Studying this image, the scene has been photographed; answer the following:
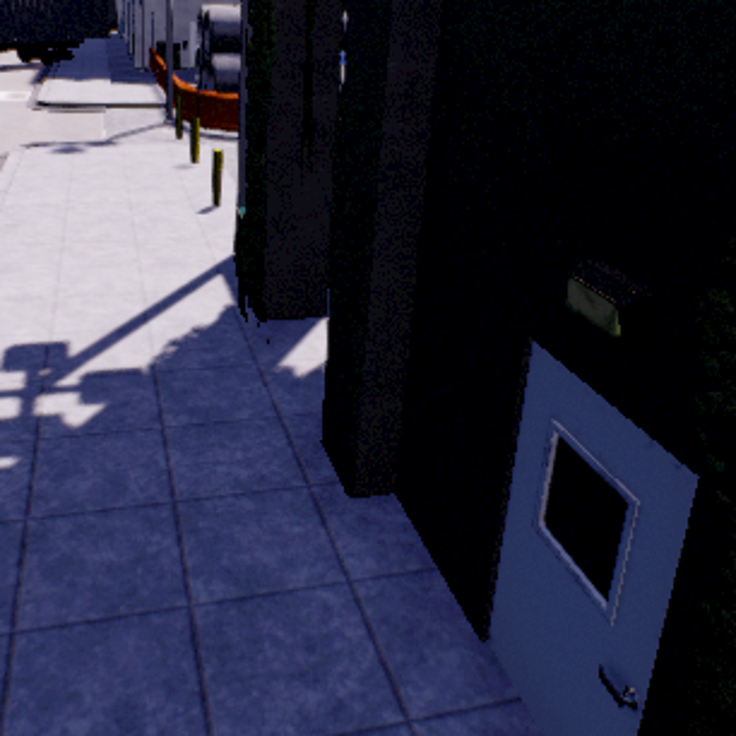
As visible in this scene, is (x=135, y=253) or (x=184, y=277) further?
(x=135, y=253)

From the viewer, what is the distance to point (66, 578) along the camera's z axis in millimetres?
6151

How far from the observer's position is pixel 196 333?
33.4 ft

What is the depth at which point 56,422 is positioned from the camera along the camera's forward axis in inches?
316

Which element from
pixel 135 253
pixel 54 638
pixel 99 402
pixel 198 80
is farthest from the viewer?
pixel 198 80

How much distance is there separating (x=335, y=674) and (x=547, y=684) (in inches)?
54.6

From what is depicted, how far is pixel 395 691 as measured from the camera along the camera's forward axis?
5.60 m

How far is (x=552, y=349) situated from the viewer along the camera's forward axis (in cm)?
469

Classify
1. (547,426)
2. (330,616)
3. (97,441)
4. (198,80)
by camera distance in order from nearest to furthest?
(547,426) < (330,616) < (97,441) < (198,80)

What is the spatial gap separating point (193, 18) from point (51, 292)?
33.6 meters

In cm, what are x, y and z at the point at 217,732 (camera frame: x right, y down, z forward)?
(-97, 222, 518)

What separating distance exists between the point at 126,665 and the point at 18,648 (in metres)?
0.78

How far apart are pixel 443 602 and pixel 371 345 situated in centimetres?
207

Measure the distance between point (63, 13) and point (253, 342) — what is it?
37.1 metres

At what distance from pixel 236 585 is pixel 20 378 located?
4150 millimetres

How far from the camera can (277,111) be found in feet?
30.7

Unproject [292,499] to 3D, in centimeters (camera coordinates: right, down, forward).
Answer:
(-72, 114, 729)

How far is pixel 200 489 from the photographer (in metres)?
7.27

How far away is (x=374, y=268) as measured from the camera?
635 centimetres

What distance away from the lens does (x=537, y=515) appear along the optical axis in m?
5.15

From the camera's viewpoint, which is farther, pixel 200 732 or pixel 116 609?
pixel 116 609

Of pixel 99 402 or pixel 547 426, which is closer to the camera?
pixel 547 426

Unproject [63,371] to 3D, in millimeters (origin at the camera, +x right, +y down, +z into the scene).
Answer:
(-3612, 11, 8956)
